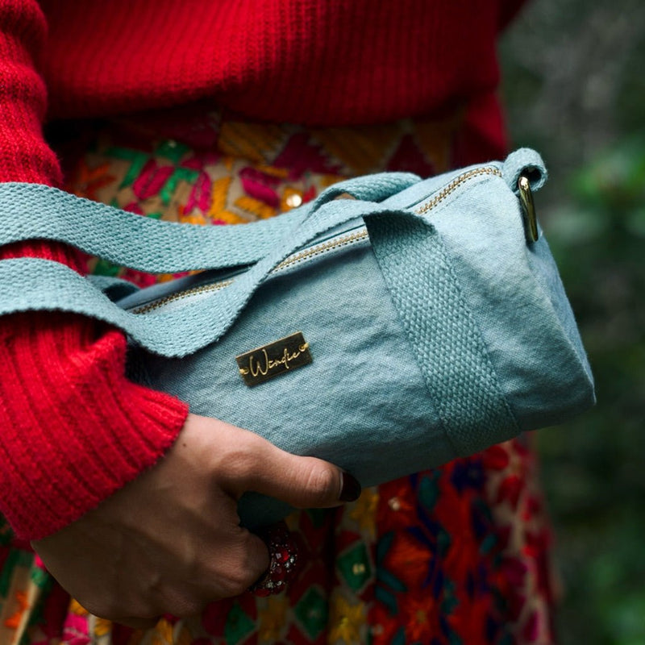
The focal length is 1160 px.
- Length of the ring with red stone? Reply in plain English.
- 3.2cm.
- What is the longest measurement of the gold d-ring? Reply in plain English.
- Roughly 2.9cm at its longest.
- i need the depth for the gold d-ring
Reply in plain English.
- Somewhere near 49.3cm.
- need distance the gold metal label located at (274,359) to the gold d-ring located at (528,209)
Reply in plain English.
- It comes to 12.5cm.
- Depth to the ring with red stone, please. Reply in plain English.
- Depth: 50.5cm.
